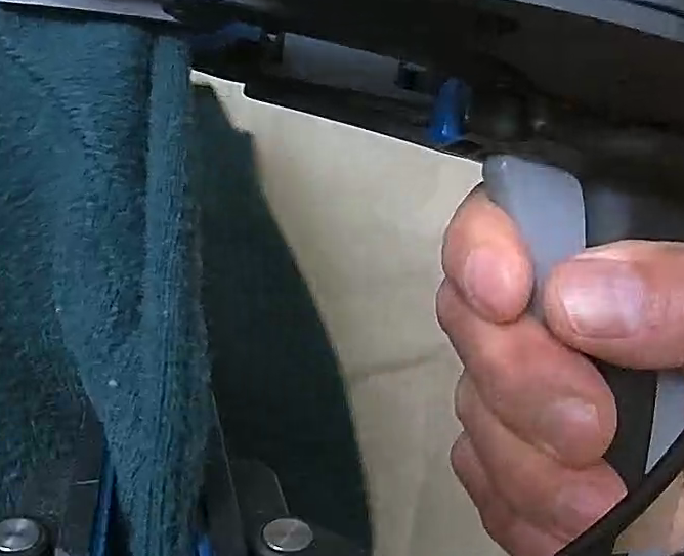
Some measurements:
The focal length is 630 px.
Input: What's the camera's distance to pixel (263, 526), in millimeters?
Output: 80 millimeters
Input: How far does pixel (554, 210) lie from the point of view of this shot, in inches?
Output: 5.0 inches
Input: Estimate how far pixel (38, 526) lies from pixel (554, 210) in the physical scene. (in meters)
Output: 0.110 meters
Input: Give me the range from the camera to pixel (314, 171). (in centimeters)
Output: 39.9 centimeters
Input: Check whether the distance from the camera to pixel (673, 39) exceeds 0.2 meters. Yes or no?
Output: no
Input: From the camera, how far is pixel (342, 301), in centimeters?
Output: 36.3 centimeters
